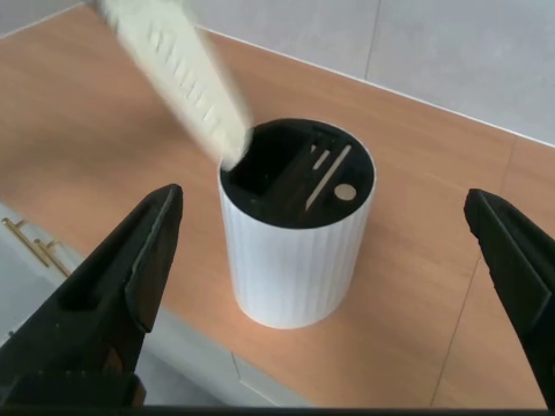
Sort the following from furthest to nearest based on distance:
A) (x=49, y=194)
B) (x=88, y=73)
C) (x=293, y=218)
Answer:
(x=88, y=73) > (x=49, y=194) > (x=293, y=218)

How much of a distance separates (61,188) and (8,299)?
724mm

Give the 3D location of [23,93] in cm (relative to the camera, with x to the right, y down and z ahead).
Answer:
(-55.0, -25.0, 85.0)

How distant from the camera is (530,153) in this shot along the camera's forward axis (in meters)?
0.656

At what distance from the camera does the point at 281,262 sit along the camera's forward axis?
1.166 feet

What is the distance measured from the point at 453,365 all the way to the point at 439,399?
5.2 cm

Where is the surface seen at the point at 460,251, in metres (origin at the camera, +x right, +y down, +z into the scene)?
(0.268, 0.064, 0.539)

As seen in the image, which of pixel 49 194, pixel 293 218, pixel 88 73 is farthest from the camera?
pixel 88 73

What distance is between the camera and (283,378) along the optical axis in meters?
0.426

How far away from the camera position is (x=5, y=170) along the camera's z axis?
0.679 metres

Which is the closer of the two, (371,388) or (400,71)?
(371,388)

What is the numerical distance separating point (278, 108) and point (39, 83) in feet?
1.784

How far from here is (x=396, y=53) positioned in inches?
27.69

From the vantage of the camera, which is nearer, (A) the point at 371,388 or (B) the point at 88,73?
(A) the point at 371,388

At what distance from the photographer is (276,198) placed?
35.3 cm

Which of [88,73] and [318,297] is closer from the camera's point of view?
[318,297]

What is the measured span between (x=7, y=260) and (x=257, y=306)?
985 mm

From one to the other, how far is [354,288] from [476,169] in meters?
0.332

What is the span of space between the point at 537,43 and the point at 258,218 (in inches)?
21.41

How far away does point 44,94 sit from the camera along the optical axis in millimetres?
845

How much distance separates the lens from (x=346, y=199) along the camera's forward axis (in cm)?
34.6

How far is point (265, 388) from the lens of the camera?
1.540ft

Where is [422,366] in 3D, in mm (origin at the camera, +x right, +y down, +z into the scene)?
(169, 186, 431)
